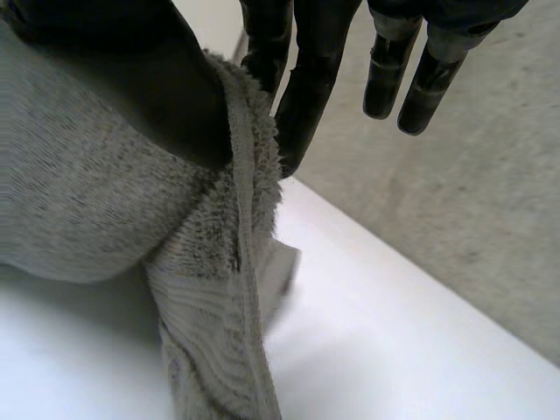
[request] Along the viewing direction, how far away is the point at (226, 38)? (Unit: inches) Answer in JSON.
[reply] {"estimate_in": 36.8}
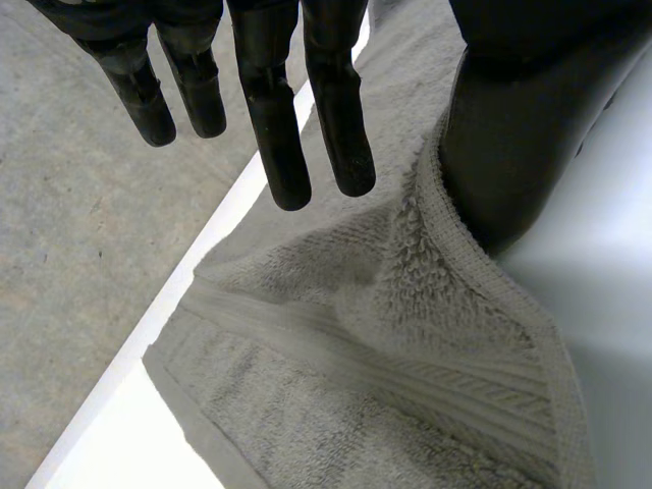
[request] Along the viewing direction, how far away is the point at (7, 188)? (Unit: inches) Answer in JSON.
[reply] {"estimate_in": 20.4}
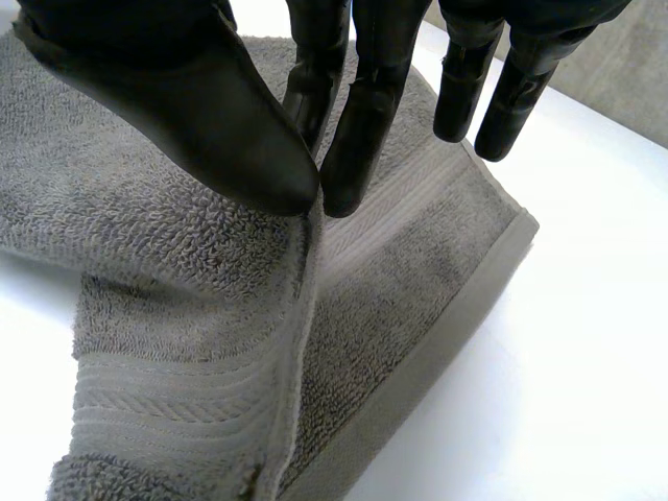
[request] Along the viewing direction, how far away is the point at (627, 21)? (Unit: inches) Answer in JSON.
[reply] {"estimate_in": 23.0}
